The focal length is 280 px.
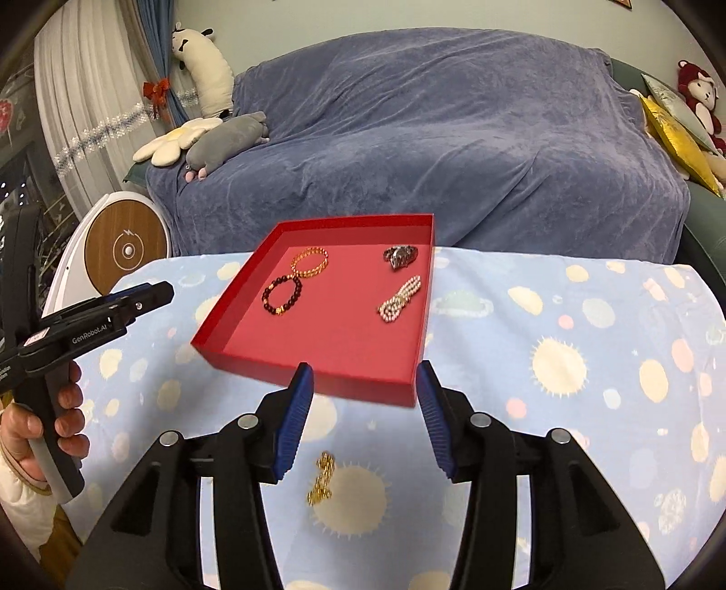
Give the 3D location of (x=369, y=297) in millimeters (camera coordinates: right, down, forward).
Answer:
(7, 3, 333)

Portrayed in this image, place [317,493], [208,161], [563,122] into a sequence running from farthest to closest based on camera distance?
[208,161] → [563,122] → [317,493]

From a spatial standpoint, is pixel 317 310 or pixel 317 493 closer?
pixel 317 493

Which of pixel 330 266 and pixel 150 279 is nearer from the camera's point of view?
pixel 330 266

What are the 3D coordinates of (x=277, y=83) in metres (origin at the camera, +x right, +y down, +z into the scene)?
(-0.457, -1.132, 1.129)

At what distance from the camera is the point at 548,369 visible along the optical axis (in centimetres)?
21.9

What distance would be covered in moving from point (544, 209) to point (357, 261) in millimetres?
608

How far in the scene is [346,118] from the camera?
1.005m

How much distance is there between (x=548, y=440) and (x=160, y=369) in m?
0.420

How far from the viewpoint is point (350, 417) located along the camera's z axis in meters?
0.232

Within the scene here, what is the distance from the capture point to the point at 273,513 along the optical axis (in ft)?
0.565

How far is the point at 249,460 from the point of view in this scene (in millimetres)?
62

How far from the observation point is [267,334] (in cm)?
32.0

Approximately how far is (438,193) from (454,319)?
554mm

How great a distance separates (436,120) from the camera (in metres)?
0.866

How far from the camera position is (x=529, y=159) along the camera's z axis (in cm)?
62.0

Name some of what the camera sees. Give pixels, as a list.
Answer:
- gold chain (321, 479)

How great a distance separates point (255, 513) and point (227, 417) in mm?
247
